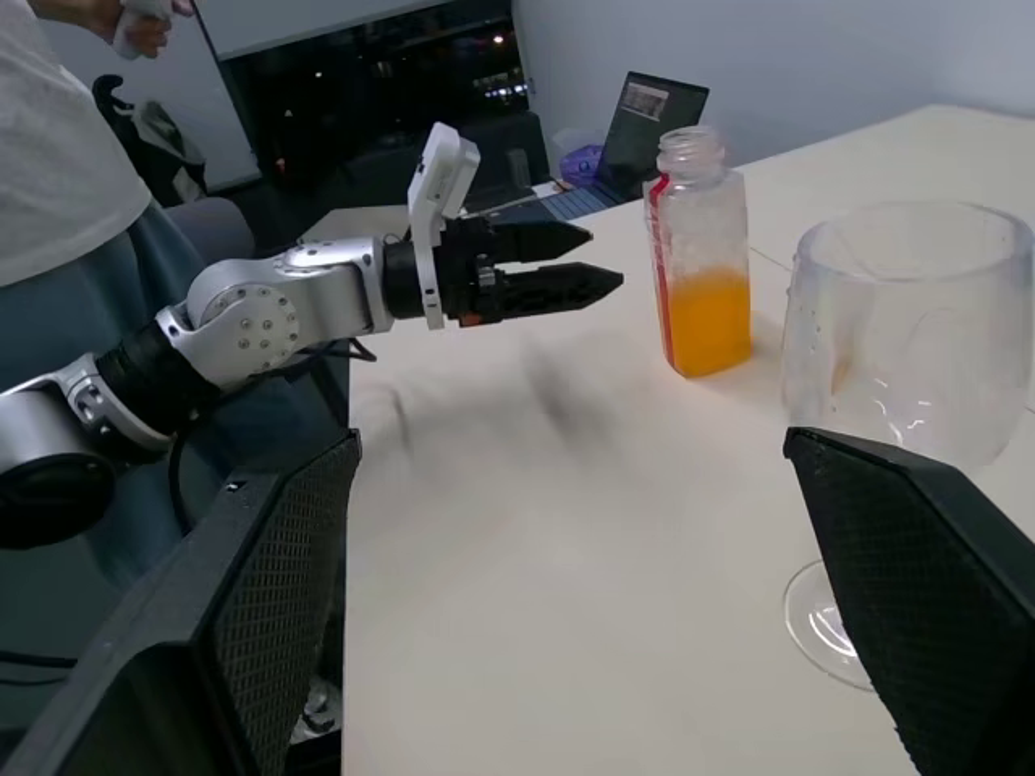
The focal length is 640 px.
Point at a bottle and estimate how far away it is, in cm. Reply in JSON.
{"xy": [699, 201], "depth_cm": 36.9}
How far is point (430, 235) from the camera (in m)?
0.359
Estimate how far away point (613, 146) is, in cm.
122.6
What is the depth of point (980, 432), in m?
0.178
